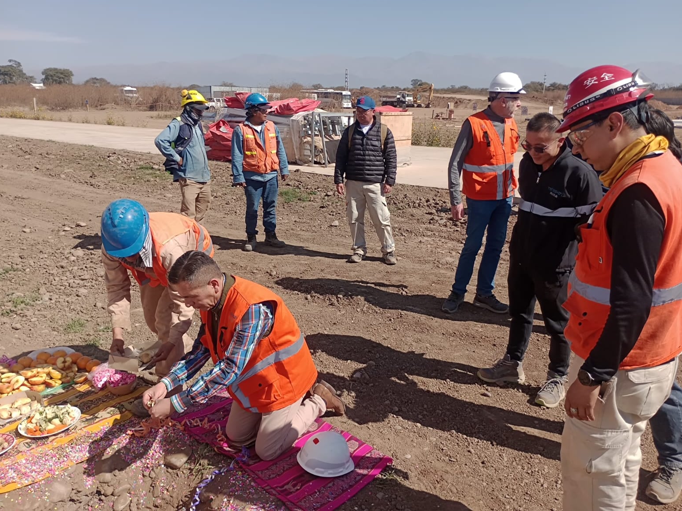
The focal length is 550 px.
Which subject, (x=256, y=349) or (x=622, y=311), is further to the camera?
(x=256, y=349)

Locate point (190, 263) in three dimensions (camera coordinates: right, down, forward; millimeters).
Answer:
(-746, 38, 2712)

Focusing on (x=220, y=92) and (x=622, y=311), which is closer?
(x=622, y=311)

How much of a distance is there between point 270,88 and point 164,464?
33.9 m

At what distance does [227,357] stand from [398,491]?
124cm

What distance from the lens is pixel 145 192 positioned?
36.4 feet

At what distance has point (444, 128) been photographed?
25.1 metres

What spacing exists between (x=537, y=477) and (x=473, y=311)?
95.7 inches

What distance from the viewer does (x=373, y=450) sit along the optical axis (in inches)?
132

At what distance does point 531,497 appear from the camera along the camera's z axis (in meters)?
3.04

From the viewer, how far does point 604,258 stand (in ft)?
6.48

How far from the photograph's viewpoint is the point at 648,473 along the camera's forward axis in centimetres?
316

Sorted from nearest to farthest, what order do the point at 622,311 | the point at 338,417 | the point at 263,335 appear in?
the point at 622,311 → the point at 263,335 → the point at 338,417

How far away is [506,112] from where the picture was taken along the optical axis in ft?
16.4

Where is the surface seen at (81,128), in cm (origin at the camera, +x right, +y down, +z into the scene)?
(-1134, -557, 2390)

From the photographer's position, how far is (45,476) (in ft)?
10.4

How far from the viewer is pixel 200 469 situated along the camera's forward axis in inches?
130

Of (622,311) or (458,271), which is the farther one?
(458,271)

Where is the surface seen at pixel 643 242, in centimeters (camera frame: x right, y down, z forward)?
(99, -4, 178)

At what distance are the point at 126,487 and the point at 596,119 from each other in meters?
3.17

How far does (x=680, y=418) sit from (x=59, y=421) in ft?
11.9

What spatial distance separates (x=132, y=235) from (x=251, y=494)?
1.63 meters

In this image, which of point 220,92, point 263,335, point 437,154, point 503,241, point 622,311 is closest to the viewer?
point 622,311
